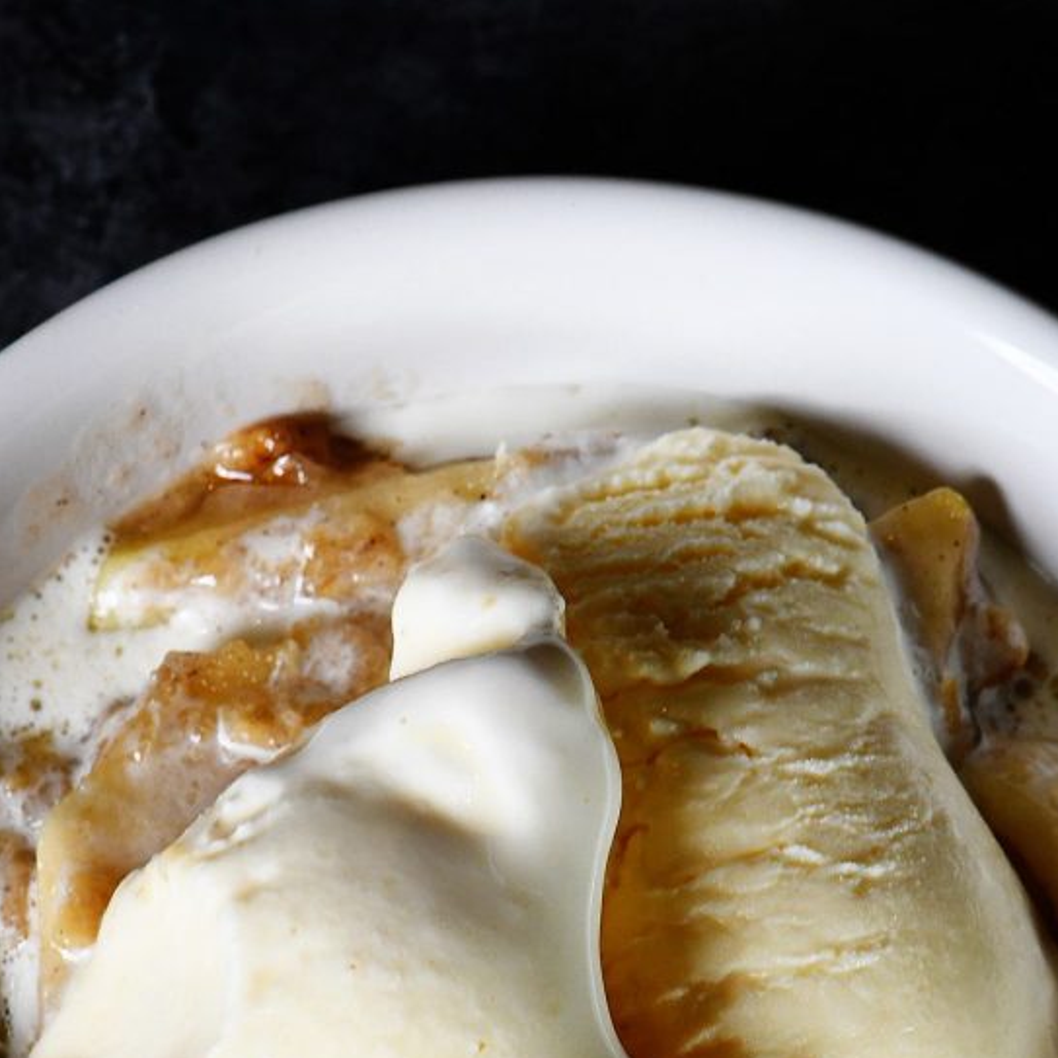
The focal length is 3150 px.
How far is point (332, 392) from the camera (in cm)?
33.8
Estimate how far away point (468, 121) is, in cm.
37.2
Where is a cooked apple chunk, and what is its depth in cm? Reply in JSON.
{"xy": [277, 542], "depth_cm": 33.3}
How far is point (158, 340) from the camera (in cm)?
32.4
